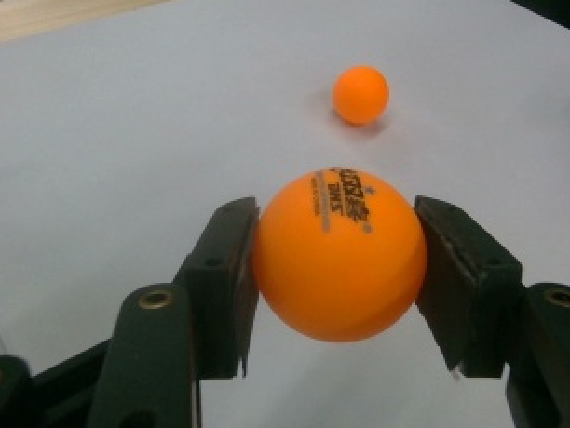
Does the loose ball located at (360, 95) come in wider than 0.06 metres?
Nope
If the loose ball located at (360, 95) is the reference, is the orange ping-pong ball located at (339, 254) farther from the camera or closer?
closer
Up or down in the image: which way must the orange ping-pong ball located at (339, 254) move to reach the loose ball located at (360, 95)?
up
